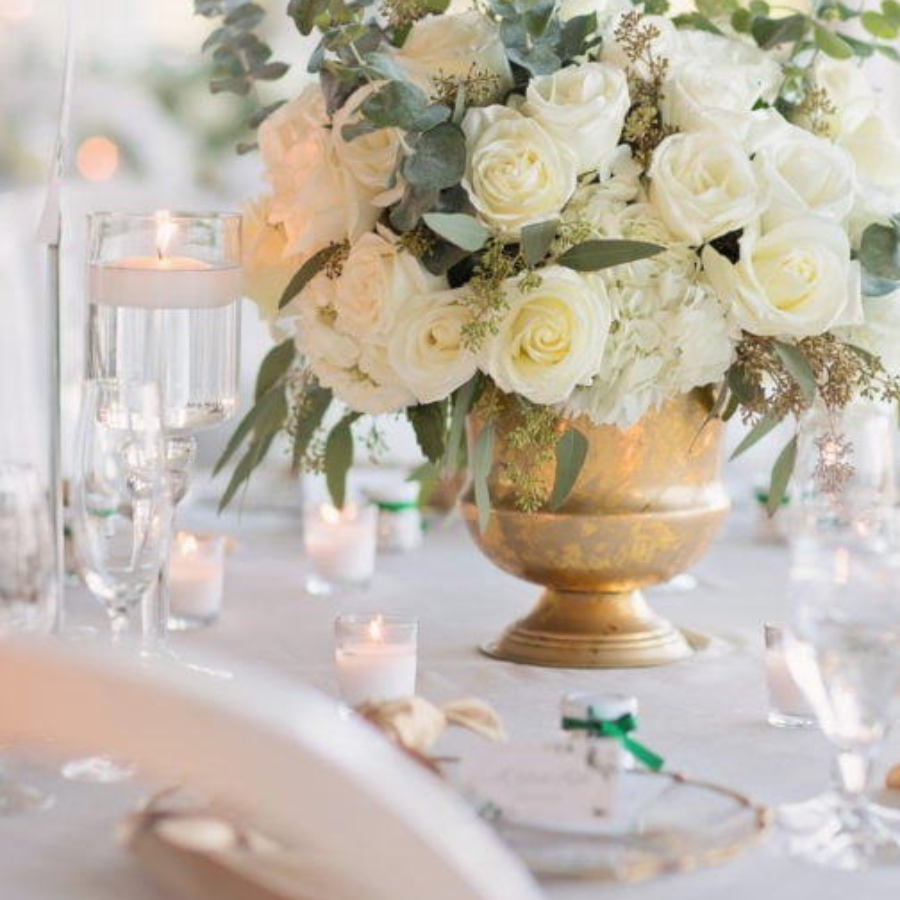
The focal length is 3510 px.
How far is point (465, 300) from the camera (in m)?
2.174
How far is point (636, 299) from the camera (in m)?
2.174
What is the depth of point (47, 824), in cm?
187.5
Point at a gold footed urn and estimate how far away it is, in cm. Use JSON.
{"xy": [608, 536], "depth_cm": 230.3}
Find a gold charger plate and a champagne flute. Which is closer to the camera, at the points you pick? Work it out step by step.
Gold charger plate: pixel (645, 831), depth ≈ 185.5 cm
Champagne flute: pixel (120, 515), depth ≈ 212.9 cm
Comparison: 185.5 < 212.9
Closer to the camera: gold charger plate
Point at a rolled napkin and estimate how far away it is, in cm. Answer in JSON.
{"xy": [263, 890], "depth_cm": 171.0}
